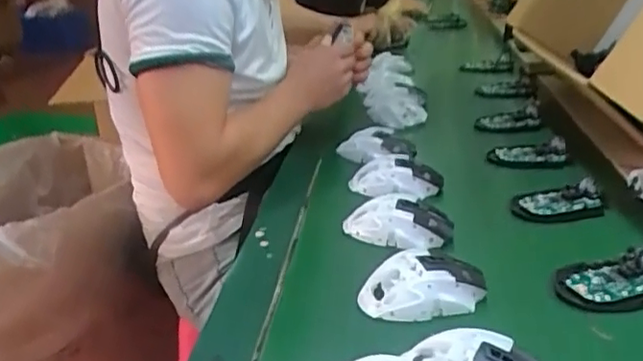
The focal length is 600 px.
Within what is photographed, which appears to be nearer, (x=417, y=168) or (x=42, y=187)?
(x=417, y=168)

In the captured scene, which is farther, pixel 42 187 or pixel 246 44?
pixel 42 187

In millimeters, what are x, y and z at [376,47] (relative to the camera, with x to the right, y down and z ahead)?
(135, -326, 1481)

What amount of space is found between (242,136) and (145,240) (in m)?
0.28

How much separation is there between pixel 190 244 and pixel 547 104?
2.040ft

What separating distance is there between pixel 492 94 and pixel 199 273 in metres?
0.67

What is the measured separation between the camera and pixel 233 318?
712 mm

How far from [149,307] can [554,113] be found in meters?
0.73

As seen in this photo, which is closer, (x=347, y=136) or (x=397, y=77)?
(x=347, y=136)

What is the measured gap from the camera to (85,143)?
1.24m

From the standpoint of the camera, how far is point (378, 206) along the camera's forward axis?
655 mm

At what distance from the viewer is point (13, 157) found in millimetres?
1230

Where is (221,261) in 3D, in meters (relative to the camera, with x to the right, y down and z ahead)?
(-0.142, 0.115, 0.857)

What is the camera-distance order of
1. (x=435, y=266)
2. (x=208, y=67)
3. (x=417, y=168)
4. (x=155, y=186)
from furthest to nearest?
(x=155, y=186), (x=417, y=168), (x=208, y=67), (x=435, y=266)

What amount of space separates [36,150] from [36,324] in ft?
1.71

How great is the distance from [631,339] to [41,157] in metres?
1.13

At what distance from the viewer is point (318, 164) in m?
0.88

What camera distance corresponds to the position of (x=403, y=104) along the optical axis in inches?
40.00

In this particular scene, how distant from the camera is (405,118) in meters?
1.01

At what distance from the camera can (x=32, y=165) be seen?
1.23 metres

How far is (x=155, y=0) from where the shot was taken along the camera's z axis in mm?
675

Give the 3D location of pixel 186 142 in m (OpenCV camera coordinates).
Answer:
(-0.157, -0.044, 0.702)

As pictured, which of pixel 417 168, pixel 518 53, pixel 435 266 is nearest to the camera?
pixel 435 266
